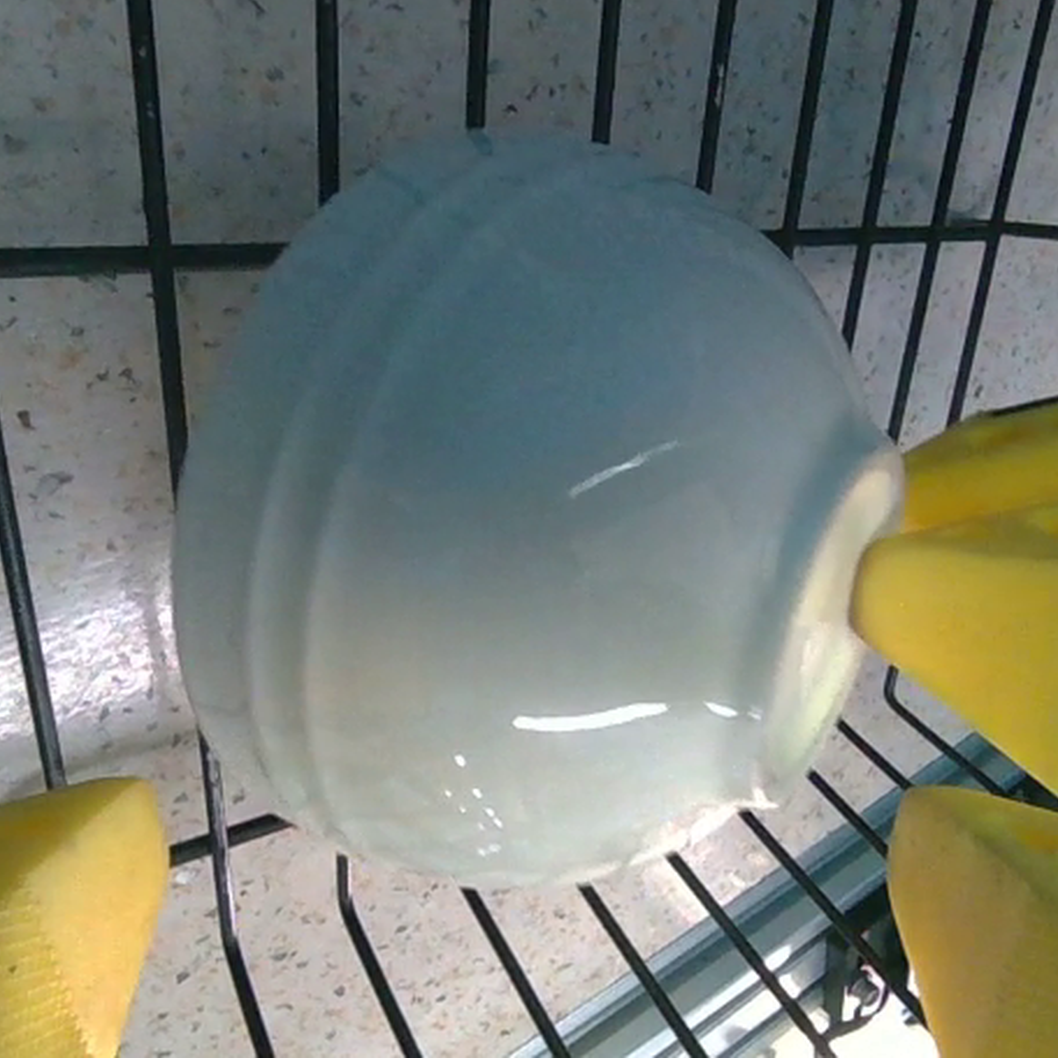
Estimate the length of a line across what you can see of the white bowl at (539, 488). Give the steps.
Physical span ≈ 9.1 cm
Opposite edges: (198, 427), (847, 596)
Span in the image = √((847 - 198)² + (596 - 427)²) = 671 px
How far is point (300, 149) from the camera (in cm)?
15.7
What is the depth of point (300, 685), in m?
0.107
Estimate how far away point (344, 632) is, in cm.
10.4
